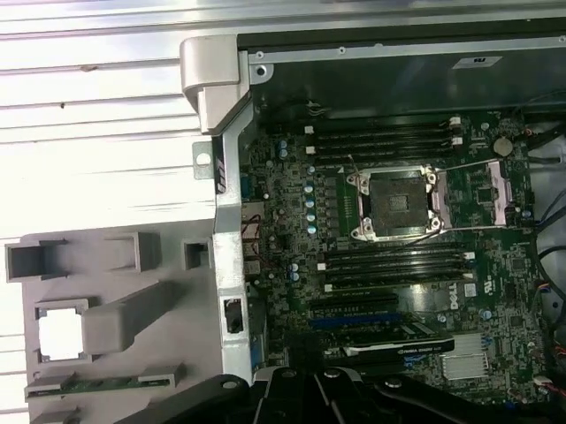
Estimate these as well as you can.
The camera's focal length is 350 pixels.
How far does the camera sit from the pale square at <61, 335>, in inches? 13.6 in.
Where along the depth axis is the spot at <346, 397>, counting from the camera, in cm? 10.0 cm.
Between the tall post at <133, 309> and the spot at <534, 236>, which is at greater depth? The spot at <534, 236>.
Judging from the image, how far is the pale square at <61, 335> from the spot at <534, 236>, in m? 0.487 m.
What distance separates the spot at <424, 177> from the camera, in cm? 35.9 cm.
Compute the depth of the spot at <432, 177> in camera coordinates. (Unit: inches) 14.1 in.
